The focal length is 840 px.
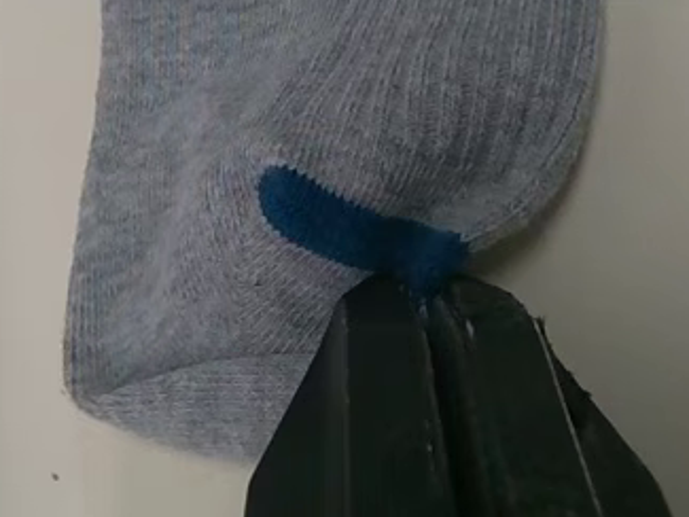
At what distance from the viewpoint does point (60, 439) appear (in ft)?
0.400

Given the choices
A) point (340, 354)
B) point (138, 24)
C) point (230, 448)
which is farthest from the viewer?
point (138, 24)

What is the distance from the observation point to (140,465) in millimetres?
113

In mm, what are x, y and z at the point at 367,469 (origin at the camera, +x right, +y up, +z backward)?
(2, -15, -62)

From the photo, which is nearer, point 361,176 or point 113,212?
point 361,176

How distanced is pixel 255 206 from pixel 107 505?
0.166 feet

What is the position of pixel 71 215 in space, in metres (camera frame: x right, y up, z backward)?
(-0.043, 0.007, -0.131)

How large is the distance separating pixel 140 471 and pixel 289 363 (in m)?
0.031

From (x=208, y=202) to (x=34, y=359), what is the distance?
0.049 m

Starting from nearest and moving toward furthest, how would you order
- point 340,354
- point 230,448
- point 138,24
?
1. point 340,354
2. point 230,448
3. point 138,24

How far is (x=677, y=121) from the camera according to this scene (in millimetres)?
90

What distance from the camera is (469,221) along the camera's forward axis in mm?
92

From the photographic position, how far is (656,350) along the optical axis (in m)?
0.086

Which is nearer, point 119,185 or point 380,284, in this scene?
point 380,284

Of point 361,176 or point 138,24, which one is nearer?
point 361,176

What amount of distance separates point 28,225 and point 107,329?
32 mm

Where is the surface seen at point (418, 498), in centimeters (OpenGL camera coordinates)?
(0.5, -1.7, -6.0)

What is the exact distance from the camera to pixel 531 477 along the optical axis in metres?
0.062

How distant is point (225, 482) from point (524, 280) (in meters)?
0.045

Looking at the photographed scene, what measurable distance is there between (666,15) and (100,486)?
0.094 metres

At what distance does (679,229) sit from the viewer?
87 millimetres

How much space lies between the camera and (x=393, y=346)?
0.078 meters

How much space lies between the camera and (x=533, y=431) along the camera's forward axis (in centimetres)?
6.7
